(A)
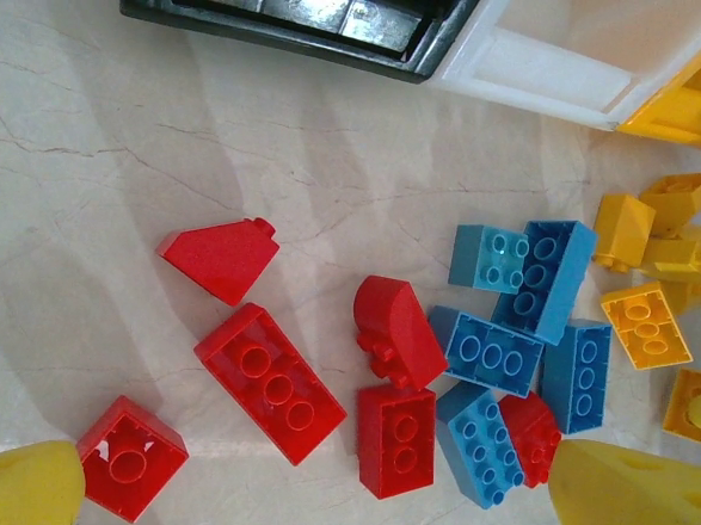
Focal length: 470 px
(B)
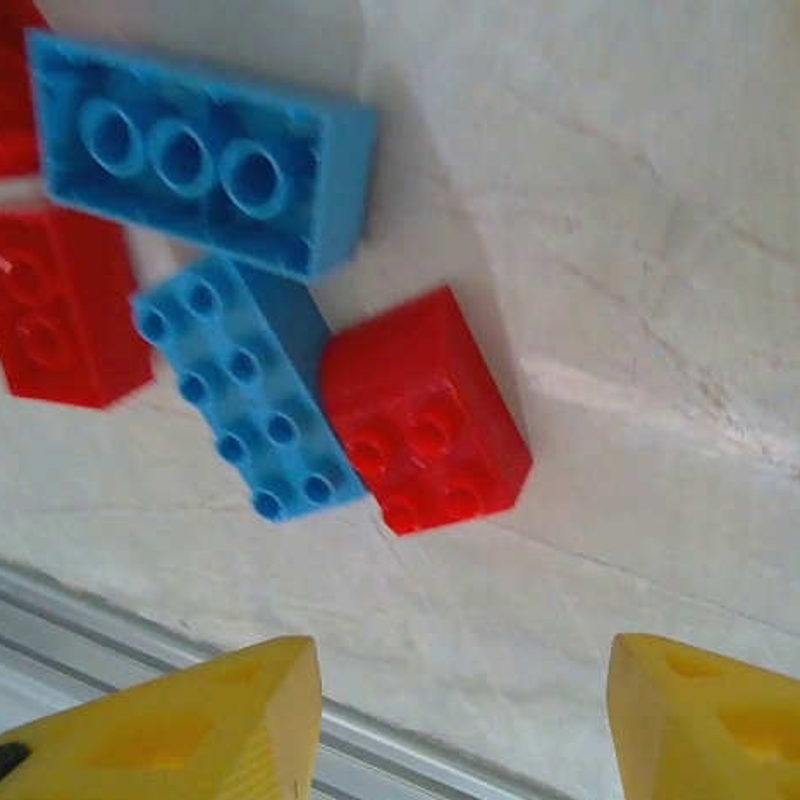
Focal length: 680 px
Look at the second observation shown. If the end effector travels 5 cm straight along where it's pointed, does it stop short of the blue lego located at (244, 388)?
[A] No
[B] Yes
[B] Yes

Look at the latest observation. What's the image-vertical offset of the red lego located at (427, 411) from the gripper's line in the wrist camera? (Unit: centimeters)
Up by 1.2 cm.

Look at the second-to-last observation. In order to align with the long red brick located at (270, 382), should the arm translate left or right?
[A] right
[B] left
[B] left

